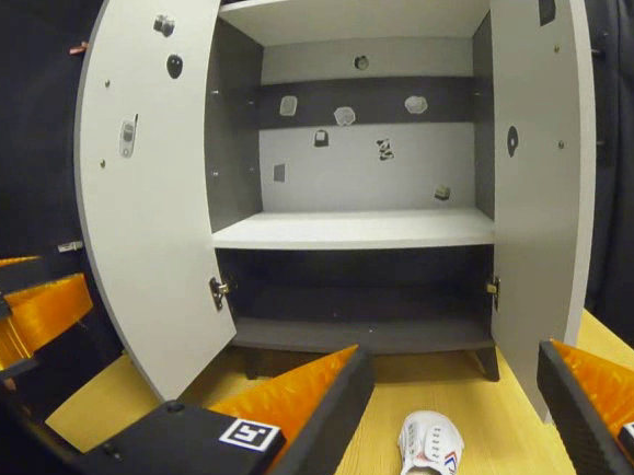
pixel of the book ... Can't see any book.
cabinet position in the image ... column 355, row 228
